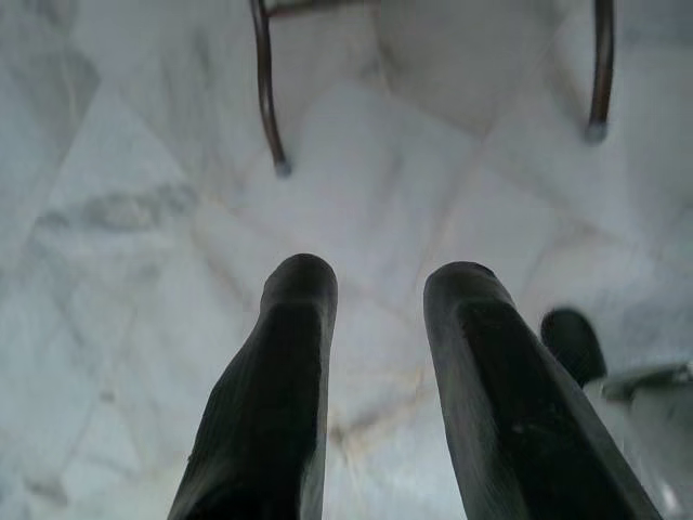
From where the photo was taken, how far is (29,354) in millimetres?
867

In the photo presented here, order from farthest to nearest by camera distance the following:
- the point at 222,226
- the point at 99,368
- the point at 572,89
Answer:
the point at 99,368 > the point at 222,226 > the point at 572,89

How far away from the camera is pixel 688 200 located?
1.833ft

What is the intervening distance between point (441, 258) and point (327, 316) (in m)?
0.567

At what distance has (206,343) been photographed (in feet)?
2.440

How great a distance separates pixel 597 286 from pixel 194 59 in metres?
0.759

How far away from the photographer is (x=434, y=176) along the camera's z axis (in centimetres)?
64.6

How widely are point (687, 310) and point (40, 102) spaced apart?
46.11 inches

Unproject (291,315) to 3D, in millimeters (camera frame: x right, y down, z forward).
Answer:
(-9, 9, 74)

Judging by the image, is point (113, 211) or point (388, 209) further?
point (113, 211)

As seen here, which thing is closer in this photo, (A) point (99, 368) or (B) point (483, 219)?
(B) point (483, 219)

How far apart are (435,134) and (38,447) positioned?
3.098ft

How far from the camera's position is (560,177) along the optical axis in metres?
0.598

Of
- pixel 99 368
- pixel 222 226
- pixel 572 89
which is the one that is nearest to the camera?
pixel 572 89

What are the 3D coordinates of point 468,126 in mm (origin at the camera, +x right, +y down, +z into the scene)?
(176, -196, 637)

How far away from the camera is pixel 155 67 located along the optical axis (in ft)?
2.669

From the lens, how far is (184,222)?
761mm

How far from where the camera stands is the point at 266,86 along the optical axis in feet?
2.018

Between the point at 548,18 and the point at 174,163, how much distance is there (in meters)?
0.637

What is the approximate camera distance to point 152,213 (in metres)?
0.786

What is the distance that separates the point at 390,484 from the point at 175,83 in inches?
30.46

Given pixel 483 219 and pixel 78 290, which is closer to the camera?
pixel 483 219

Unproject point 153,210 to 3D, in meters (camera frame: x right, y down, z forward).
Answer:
(-0.349, -0.090, 0.786)
